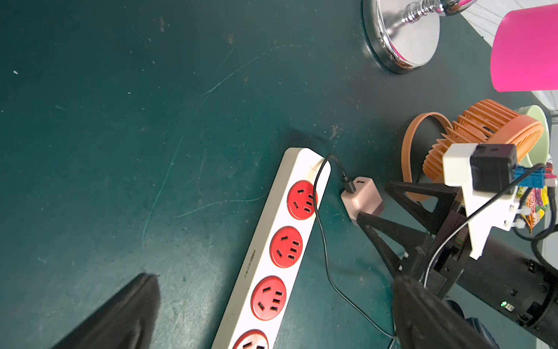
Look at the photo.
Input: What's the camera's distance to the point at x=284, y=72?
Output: 26.6 cm.
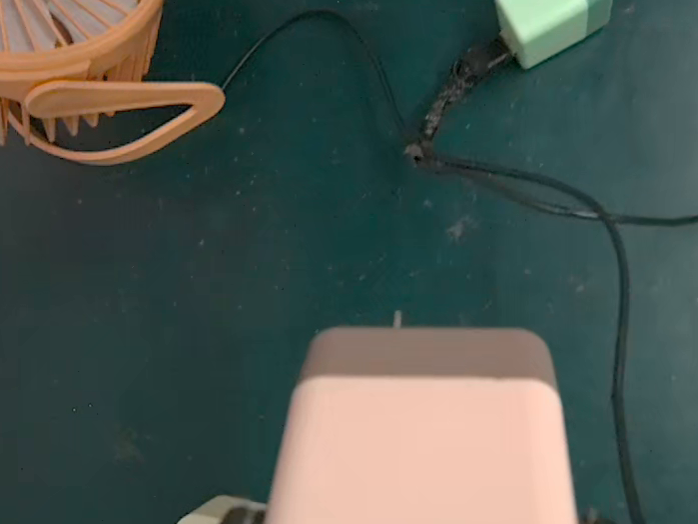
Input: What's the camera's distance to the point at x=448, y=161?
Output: 30.6 cm.
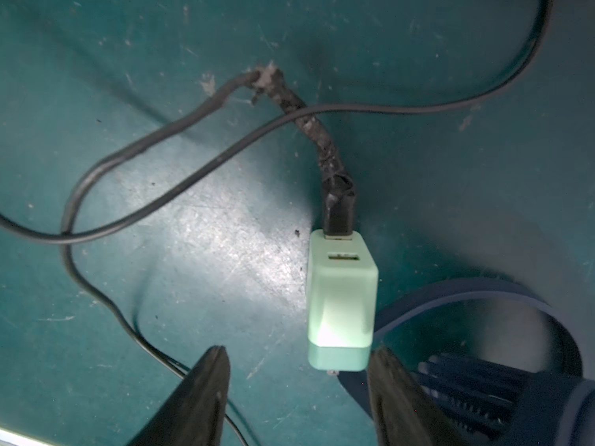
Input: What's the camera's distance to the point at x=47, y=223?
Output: 13.7 cm.
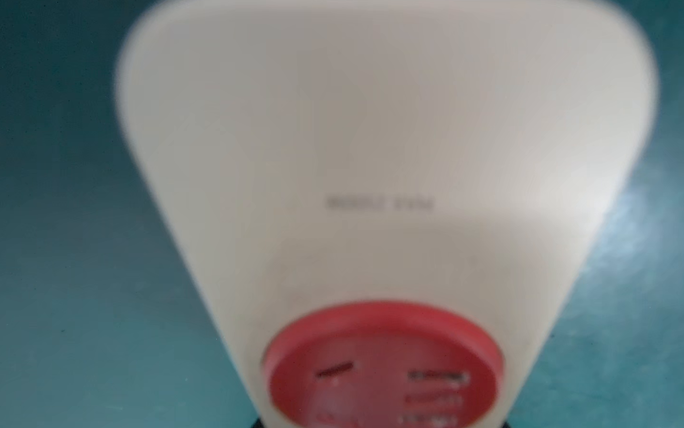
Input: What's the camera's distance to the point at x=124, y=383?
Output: 12.2 cm.
